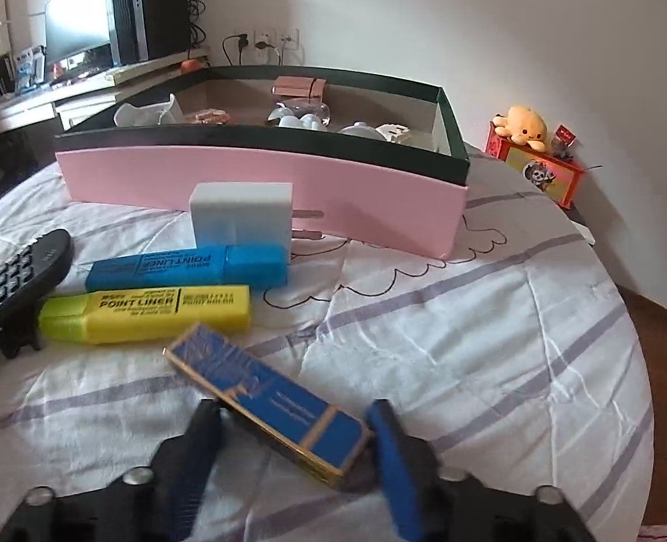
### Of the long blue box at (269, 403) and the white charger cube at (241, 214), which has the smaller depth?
The long blue box

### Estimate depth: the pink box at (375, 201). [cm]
17.7cm

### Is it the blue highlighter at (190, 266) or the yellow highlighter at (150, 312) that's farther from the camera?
The blue highlighter

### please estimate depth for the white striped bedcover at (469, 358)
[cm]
13.6cm

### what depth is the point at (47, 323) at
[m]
0.118m

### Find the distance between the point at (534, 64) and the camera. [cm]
92.9cm

